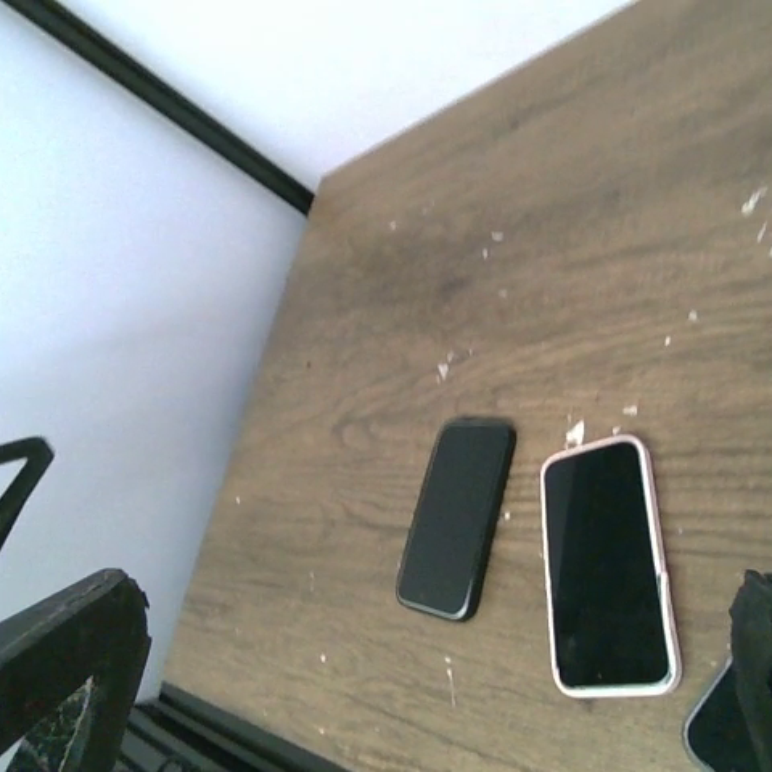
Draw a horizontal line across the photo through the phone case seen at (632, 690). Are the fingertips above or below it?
The fingertips appear above the phone case seen at (632, 690) in the photo.
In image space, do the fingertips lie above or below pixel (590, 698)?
The fingertips appear above pixel (590, 698) in the shot.
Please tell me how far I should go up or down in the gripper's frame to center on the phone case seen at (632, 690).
In the wrist view, the vertical jog that puts the tool tip in line with the phone case seen at (632, 690) is 222 mm down.
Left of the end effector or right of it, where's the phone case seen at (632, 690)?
Horizontally, the phone case seen at (632, 690) is offset from the gripper to the right.
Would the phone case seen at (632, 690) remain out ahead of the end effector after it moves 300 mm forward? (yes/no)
no
